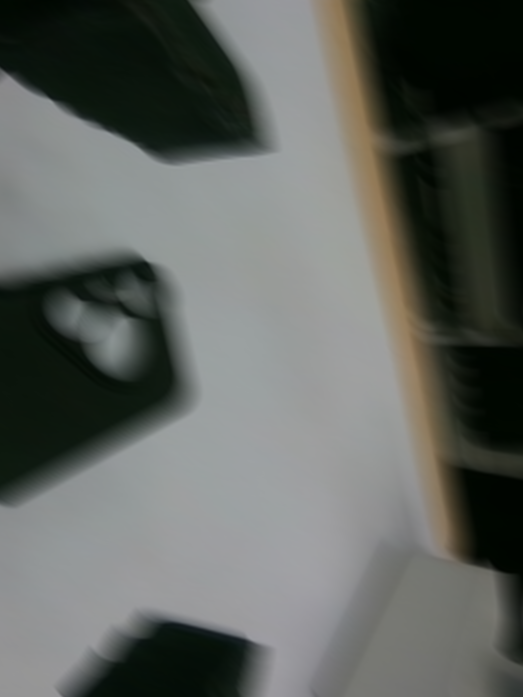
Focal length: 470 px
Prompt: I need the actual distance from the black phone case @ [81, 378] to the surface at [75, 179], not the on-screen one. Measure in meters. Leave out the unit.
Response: 0.084

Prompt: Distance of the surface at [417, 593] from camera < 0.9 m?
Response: Yes

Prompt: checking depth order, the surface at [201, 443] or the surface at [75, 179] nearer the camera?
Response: surface at [75, 179]

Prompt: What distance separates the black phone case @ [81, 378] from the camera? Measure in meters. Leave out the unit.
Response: 0.192

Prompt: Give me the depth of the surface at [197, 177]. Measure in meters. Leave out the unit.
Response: 0.250

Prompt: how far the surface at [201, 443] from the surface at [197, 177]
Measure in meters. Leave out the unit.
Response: 0.144

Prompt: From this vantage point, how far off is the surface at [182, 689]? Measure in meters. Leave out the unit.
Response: 0.074

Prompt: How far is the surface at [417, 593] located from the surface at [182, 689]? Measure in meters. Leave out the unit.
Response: 0.403

